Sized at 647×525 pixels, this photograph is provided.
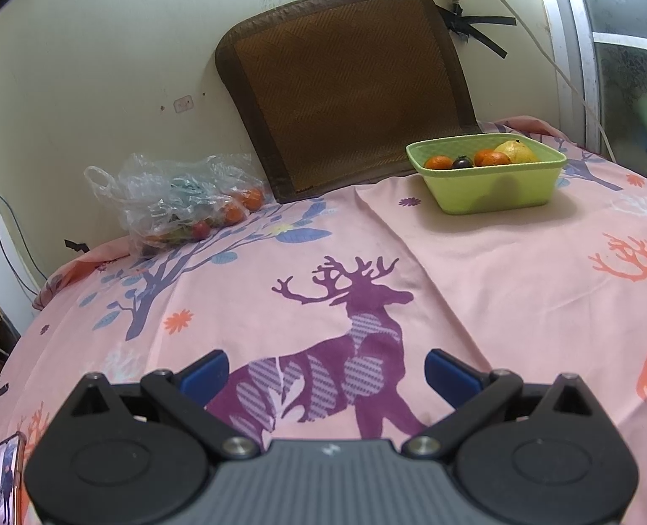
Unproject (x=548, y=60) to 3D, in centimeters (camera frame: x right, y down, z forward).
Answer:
(46.7, -43.9, 42.2)

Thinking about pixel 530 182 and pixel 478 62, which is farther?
pixel 478 62

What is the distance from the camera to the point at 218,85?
0.43 m

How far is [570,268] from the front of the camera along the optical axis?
185 millimetres

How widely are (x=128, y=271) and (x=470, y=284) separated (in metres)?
0.47

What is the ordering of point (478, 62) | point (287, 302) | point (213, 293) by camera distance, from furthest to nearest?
1. point (478, 62)
2. point (213, 293)
3. point (287, 302)

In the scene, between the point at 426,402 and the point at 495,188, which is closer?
the point at 426,402

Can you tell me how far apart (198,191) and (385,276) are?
0.34 meters

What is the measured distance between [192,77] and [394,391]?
519 mm

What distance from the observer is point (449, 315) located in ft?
0.60

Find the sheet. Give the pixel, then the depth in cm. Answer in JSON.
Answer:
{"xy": [491, 285], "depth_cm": 19.6}

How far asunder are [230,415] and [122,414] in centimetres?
11.8

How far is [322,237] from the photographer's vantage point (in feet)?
1.07

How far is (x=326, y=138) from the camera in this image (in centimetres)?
47.9

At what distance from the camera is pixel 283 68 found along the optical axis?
1.362 feet

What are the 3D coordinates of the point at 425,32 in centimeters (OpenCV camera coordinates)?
(16.5, -38.5, 39.2)

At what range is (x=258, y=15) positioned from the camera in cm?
37.0

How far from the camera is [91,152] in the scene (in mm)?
437
